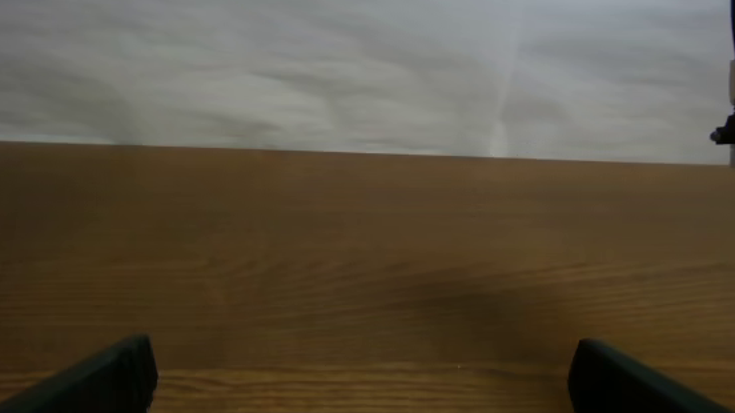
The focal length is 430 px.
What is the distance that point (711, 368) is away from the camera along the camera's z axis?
0.338 meters

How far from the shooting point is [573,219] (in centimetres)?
52.0

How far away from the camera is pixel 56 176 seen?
0.501 m

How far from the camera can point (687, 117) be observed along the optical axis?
662mm

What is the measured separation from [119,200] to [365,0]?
377 millimetres

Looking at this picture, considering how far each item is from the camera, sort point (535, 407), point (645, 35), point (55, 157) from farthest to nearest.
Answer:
point (645, 35), point (55, 157), point (535, 407)

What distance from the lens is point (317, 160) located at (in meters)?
0.601

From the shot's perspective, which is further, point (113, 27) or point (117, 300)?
point (113, 27)

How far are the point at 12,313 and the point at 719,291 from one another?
24.53 inches

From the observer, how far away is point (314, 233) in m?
0.447

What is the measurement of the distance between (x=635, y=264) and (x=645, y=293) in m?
0.049

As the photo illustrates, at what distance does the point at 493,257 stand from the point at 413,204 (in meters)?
0.120

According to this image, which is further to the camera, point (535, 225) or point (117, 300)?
point (535, 225)

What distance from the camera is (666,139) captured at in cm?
67.8

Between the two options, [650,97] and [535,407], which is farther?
[650,97]

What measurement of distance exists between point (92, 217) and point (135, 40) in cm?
23.9

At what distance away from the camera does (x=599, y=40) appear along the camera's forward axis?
59.1cm

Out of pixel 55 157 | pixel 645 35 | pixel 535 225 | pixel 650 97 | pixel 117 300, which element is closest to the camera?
pixel 117 300

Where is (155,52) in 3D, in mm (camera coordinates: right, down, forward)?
(-271, -196, 539)

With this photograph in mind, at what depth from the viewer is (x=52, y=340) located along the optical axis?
0.303 m

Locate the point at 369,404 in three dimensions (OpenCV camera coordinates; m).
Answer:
(0.001, 0.130, 0.283)

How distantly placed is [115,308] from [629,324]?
0.425m

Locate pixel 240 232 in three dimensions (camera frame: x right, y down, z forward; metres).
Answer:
(-0.130, 0.027, 0.438)
